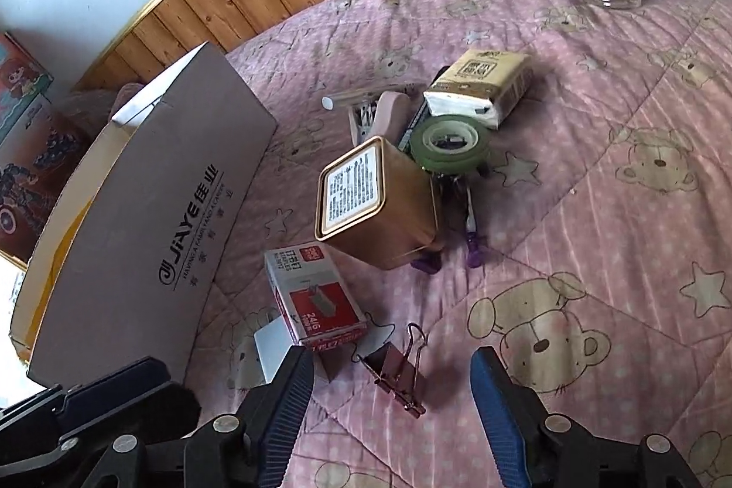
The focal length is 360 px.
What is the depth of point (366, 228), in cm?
16.6
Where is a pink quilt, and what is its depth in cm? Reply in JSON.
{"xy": [669, 200], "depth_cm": 15.2}
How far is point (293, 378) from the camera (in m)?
0.099
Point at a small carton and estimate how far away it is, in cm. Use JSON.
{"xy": [321, 314], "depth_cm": 18.2}
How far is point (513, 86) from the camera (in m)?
0.214
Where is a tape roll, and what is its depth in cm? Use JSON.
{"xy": [448, 144], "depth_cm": 20.8}
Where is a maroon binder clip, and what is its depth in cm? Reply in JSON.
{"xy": [396, 375], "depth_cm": 15.4}
